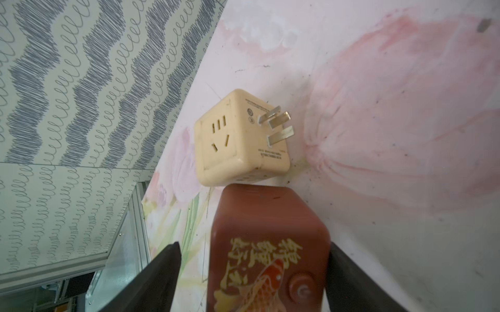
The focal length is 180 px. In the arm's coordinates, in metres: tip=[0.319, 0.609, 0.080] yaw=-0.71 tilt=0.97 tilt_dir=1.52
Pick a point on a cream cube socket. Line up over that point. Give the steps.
Cream cube socket: at (241, 140)
Spot straight below the gripper: (248, 252)
Offset right in the picture ~ -0.005 m
Offset up in the picture ~ 0.060 m
Picture right, in the arm's axes = (cos(yaw), sin(yaw)) = (cos(-0.71), sin(-0.71)) = (0.758, -0.652)
Picture up, in the arm's axes = (-sin(yaw), cos(yaw)) = (0.652, 0.758)
Move = offset right * picture right + offset up * picture up = -0.005 * (0.758, -0.652) + 0.060 * (0.652, 0.758) = (0.035, 0.049) m
Target = tip + move = (0.319, 0.609) + (0.035, 0.049) = (0.354, 0.658) m
Length of the move = sqrt(0.035**2 + 0.049**2) = 0.060 m
Lined up already (within 0.02 m)? 0.060 >= 0.02, so no
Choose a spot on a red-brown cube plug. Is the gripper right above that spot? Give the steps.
Red-brown cube plug: at (270, 243)
Spot straight below the gripper: (248, 252)
Offset right in the picture ~ 0.023 m
Offset up in the picture ~ 0.010 m
Picture right, in the arm's axes = (cos(yaw), sin(yaw)) = (cos(-0.71), sin(-0.71)) = (0.758, -0.652)
Picture up, in the arm's axes = (-sin(yaw), cos(yaw)) = (0.652, 0.758)
Move = offset right * picture right + offset up * picture up = 0.023 * (0.758, -0.652) + 0.010 * (0.652, 0.758) = (0.024, -0.007) m
Target = tip + move = (0.319, 0.609) + (0.024, -0.007) = (0.343, 0.602) m
Length of the move = sqrt(0.024**2 + (-0.007)**2) = 0.025 m
Lined up (within 0.02 m)? 0.025 >= 0.02, so no
